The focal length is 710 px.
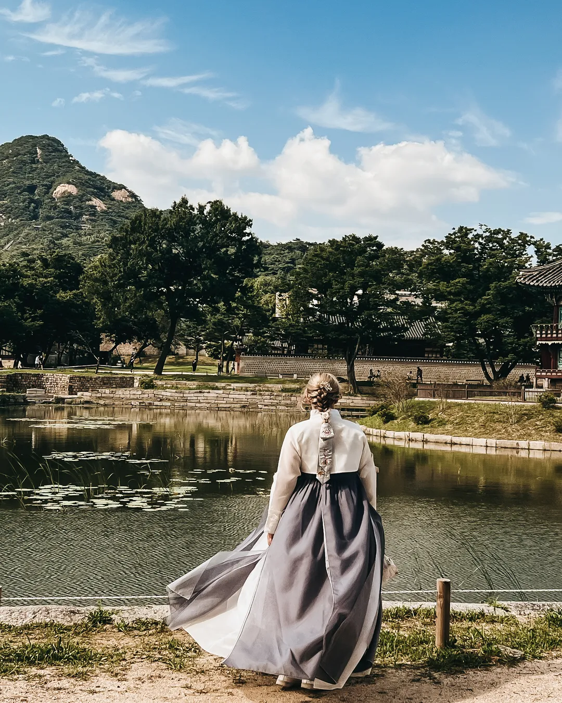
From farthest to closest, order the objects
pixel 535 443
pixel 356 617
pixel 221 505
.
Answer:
pixel 535 443, pixel 221 505, pixel 356 617

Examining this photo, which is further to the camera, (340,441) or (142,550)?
(142,550)

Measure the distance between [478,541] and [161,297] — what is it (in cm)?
4006

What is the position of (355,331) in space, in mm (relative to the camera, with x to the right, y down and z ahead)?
(4422, -1156, 41969)

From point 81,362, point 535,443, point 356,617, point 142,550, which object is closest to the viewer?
point 356,617

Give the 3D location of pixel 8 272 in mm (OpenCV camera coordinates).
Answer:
(-18990, -5485, 49312)

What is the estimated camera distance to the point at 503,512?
11273 millimetres

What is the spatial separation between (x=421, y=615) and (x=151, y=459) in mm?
11796

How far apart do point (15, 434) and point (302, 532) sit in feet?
62.2

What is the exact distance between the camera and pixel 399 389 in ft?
92.3

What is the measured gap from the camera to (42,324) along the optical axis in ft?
159

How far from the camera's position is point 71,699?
3826 millimetres

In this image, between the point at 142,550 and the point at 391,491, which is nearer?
the point at 142,550

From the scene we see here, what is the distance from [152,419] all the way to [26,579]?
21926mm

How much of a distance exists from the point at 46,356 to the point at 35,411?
2129 cm

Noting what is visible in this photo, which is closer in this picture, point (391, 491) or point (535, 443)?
point (391, 491)

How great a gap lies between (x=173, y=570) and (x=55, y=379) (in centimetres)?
3538

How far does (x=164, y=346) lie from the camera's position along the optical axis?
46.6 metres

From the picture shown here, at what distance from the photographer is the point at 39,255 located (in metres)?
57.6

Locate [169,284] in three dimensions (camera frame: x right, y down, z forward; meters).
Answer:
(-7.41, -4.47, 47.03)

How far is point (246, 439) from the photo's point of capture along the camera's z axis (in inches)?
859

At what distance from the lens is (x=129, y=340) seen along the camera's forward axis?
192ft

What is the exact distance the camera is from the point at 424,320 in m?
45.1
